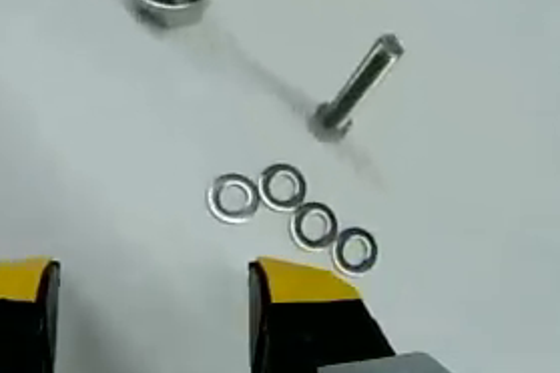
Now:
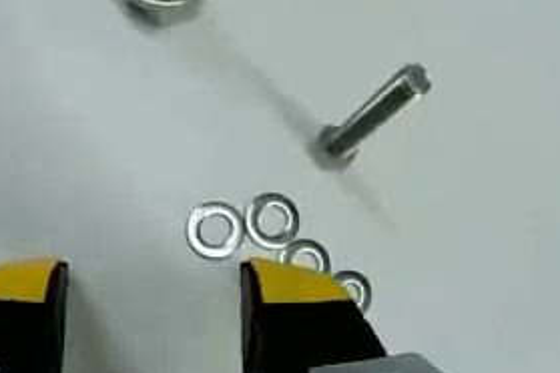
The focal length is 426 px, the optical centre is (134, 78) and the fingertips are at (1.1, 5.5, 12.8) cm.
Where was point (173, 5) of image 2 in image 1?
[179, 8]
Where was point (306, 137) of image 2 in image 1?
[305, 116]
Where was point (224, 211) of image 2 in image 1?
[239, 182]
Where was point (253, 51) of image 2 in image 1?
[252, 45]
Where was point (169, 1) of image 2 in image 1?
[175, 4]
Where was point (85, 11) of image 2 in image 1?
[100, 18]
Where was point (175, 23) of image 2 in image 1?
[181, 25]
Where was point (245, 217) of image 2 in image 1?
[258, 186]
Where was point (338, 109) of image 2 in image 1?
[330, 89]
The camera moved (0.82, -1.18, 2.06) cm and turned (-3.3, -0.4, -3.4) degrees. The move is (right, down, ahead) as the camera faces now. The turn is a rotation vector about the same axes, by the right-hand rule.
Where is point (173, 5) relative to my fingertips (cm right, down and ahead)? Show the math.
Same point in image 1: (179, 8)
Lens distortion: small
Without the rotation = (179, 8) rotated by (3.3, 0.4, 3.4) degrees = (187, -15)
Parallax in y = -15 − 5 = -20 px
Pixels from centre = -15 − 78 = -93 px
Depth = (focal length × move down − pixels from centre × move ahead) ÷ parallax = (426 × (-1.18) − (-93) × 2.06) ÷ (-20) = (-502.68 − (-191.58)) ÷ (-20) = -311.1 ÷ (-20) = 15.6 cm
Right of the camera = (x − centre x) × depth ÷ focal length = (173 − 134) × 15.6 ÷ 426 = 1.4 cm
Down from the camera = (y − centre y) × depth ÷ focal length = (5 − 78) × 15.6 ÷ 426 = -2.7 cm
From the fingertips = (right, down, depth) − fingertips = (1.4, -2.7, 15.6) − (1.1, 5.5, 12.8) = (0.3, -8.2, 2.8) cm
Would the fingertips close on that exact spot? no
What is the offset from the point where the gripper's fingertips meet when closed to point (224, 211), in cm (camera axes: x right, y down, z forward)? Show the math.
Same point in image 1: (239, 182)
Lens distortion: small
Without the rotation = (239, 182) rotated by (3.3, 0.4, 3.4) degrees = (235, 163)
Parallax in y = 163 − 211 = -48 px
Pixels from centre = 163 − 78 = 85 px
Depth = (focal length × move down − pixels from centre × move ahead) ÷ parallax = (426 × (-1.18) − 85 × 2.06) ÷ (-48) = (-502.68 − 175.1) ÷ (-48) = -677.78 ÷ (-48) = 14.1 cm
Right of the camera ≈ 3.1 cm
Down from the camera ≈ 4.7 cm
From the fingertips = (right, down, depth) − fingertips = (3.1, 4.7, 14.1) − (1.1, 5.5, 12.8) = (2.0, -0.8, 1.3) cm
Would the fingertips close on that exact spot? maybe
